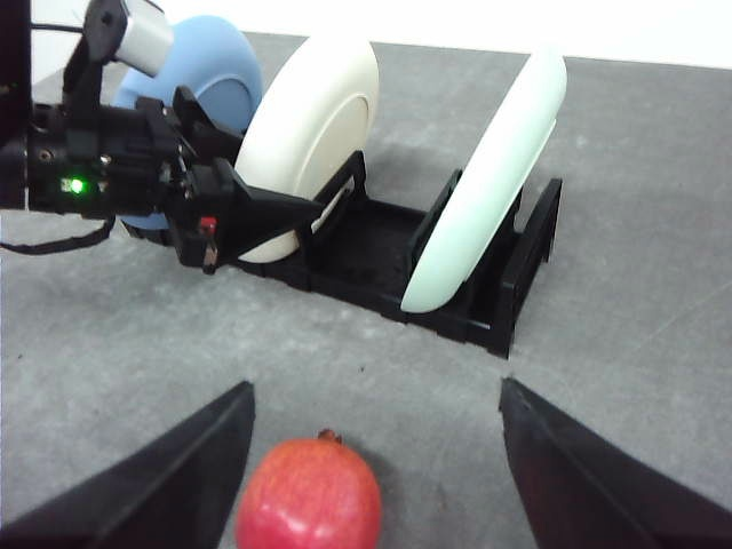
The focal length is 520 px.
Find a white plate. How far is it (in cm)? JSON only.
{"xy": [315, 127], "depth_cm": 35.7}
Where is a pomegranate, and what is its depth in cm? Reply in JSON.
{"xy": [310, 498], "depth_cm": 25.5}
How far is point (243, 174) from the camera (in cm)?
34.5
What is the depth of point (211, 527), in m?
0.10
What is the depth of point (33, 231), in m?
0.56
